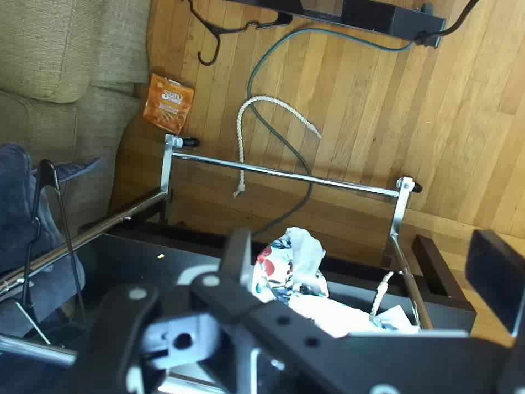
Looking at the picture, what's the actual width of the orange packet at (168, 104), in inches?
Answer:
5.6 in.
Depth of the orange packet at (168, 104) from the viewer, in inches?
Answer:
50.4 in.
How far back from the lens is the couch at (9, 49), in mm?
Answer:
839 mm.
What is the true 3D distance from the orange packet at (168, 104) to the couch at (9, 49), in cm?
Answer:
48.5 cm.
